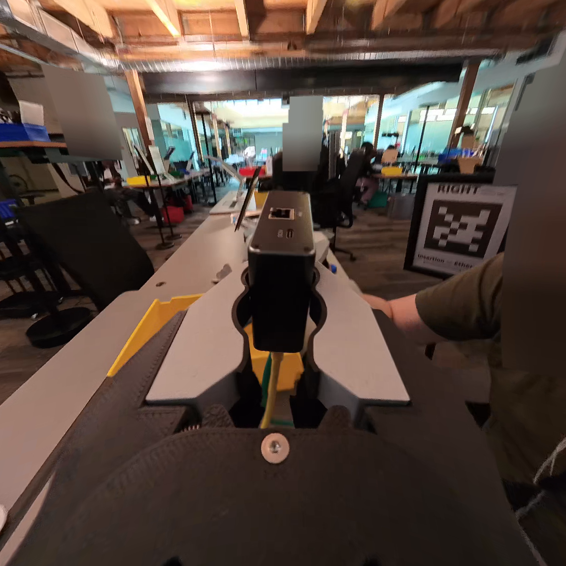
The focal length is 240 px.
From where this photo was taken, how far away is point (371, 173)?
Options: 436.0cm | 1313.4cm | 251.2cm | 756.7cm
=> 436.0cm
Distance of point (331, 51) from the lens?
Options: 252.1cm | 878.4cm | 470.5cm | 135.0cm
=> 470.5cm
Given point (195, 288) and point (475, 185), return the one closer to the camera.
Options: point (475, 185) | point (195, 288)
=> point (475, 185)
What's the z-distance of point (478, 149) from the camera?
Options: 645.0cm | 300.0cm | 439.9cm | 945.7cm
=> 439.9cm
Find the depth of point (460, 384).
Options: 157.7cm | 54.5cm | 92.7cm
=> 54.5cm
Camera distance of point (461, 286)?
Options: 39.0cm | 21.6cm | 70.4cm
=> 39.0cm
